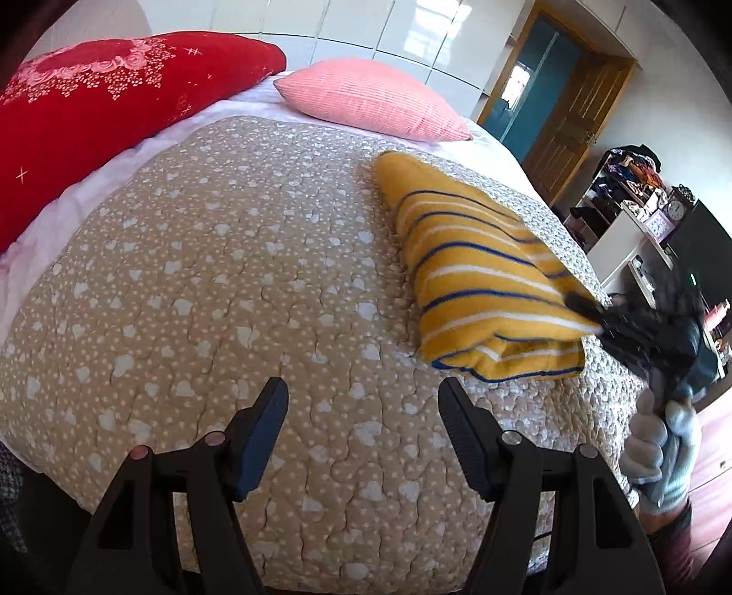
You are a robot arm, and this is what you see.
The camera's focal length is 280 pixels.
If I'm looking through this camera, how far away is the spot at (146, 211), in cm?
About 22.1 cm
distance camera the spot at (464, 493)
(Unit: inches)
About 6.0 in
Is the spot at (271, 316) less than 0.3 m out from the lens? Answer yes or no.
Yes
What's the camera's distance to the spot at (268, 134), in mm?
About 396 mm
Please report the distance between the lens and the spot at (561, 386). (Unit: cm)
About 23.7 cm
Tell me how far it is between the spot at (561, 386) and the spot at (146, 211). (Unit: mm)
About 478 mm
